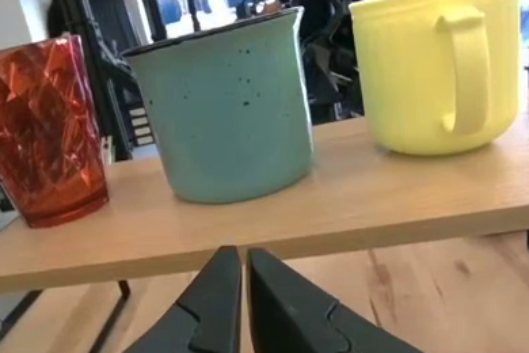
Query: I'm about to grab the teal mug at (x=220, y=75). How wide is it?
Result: ~9.0 cm
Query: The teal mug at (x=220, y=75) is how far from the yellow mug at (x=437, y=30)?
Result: ~10.7 cm
